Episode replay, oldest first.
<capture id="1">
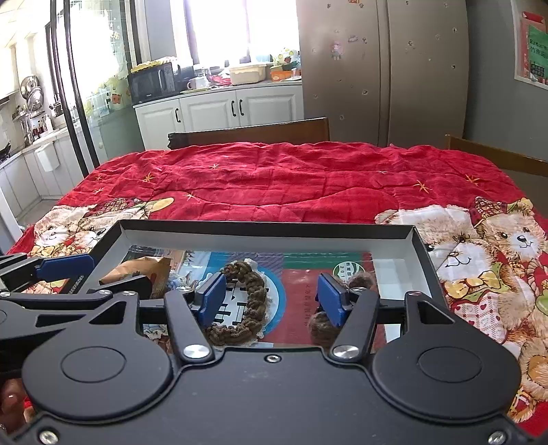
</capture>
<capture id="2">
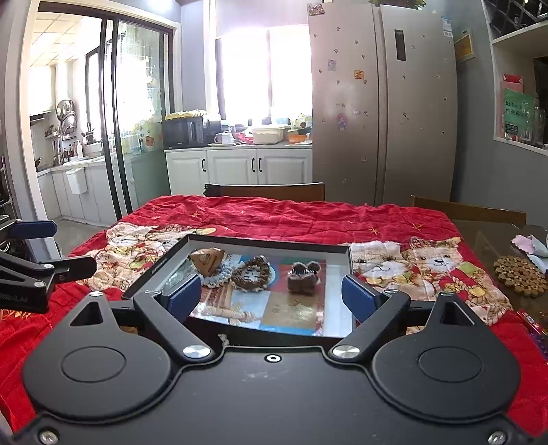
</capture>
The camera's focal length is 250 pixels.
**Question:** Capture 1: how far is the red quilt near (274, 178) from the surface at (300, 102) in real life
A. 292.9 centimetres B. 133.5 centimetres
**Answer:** B

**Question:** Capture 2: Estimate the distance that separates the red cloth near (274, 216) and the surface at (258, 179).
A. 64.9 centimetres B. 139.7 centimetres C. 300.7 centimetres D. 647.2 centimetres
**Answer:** B

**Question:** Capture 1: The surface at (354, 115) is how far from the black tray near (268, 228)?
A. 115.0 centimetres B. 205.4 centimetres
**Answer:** A

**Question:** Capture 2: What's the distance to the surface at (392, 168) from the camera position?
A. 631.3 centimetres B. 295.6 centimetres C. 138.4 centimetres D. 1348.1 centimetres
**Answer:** C

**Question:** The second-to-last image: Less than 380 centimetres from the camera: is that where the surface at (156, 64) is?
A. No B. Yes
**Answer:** B

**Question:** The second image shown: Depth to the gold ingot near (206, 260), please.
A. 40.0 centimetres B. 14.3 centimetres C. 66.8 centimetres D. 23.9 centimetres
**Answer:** A

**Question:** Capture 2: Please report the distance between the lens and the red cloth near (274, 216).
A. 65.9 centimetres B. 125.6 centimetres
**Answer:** A

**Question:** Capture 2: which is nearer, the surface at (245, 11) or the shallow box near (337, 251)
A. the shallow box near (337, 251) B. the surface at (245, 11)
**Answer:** A

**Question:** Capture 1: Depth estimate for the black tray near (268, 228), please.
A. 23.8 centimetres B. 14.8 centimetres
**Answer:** A

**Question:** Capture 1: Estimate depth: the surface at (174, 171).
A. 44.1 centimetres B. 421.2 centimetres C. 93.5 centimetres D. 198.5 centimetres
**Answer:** A

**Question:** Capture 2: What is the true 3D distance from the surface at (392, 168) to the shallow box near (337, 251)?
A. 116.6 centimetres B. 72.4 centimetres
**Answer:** A

